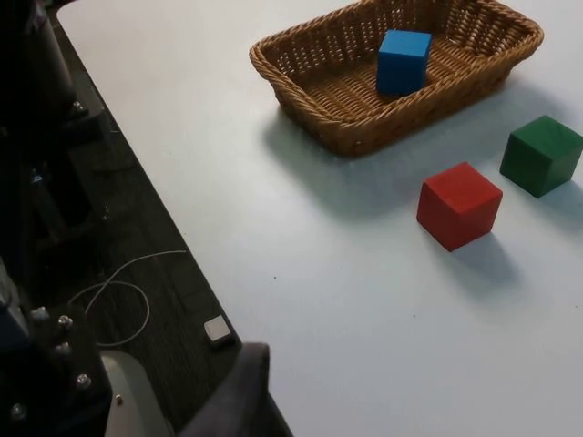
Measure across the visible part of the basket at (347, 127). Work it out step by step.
Actual size ≈ 29.4 cm
Opposite edges: (283, 109), (522, 14)
Size in the image = sqrt((522 - 283)^2 + (109 - 14)^2) = 257 px
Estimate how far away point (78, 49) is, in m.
0.77
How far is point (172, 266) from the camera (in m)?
1.44
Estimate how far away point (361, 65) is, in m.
0.69
